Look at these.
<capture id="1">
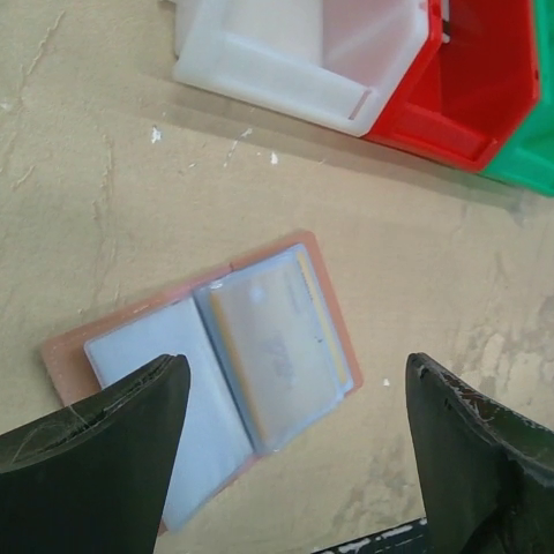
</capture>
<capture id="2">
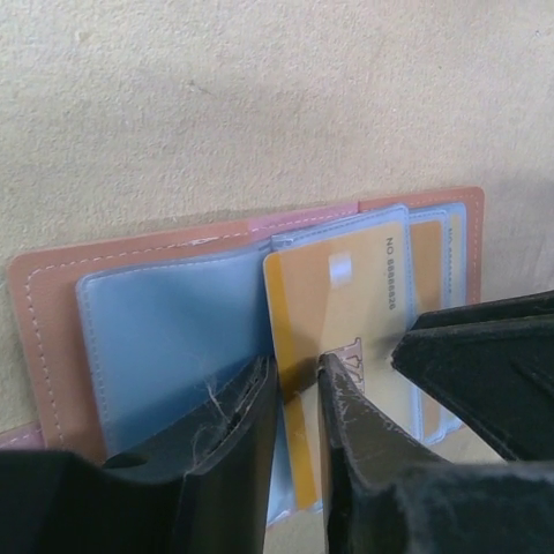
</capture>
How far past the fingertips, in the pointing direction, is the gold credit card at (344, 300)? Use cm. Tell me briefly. Approximately 2.2 cm.
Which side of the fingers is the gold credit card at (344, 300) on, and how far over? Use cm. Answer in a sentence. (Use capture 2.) That's 1.5 cm right.
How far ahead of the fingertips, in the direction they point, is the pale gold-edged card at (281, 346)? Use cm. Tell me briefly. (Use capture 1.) Roughly 7.4 cm.
